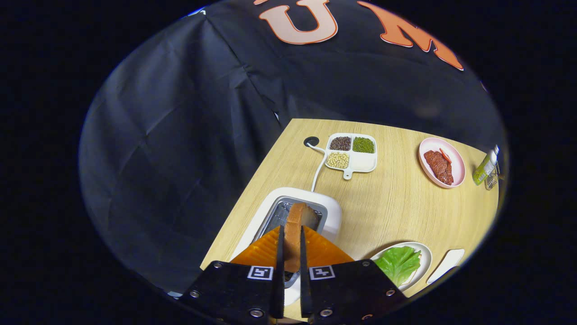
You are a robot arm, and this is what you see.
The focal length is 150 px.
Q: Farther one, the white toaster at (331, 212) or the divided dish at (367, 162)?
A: divided dish
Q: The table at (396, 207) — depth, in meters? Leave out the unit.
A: 0.291
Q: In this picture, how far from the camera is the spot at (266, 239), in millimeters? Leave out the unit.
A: 112
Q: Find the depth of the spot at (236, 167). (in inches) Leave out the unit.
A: 33.2
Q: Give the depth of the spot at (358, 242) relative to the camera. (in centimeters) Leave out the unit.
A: 27.6
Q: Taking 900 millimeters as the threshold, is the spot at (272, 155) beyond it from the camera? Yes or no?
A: no
